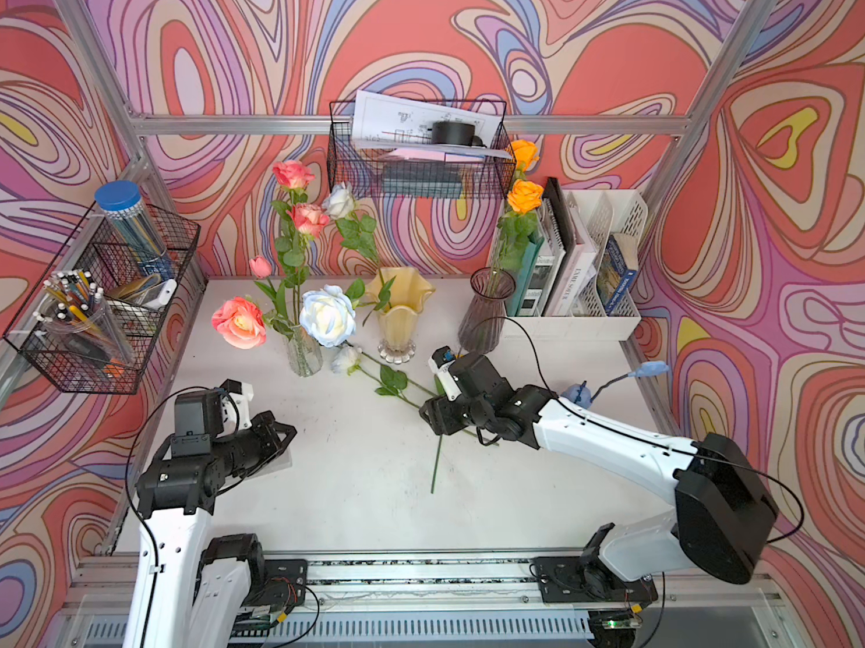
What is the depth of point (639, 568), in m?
0.59
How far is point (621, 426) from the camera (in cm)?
51.9
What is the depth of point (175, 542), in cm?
45.4
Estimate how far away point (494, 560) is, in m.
0.79
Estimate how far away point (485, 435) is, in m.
0.93
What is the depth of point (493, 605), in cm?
73.5
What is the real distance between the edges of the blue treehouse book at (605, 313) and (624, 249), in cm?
16.1
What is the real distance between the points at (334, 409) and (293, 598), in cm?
36.6
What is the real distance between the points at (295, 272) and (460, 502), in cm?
56.4
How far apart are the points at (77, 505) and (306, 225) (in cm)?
65.6
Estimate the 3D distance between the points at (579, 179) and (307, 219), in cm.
68.1
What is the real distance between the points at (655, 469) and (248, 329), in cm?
52.4
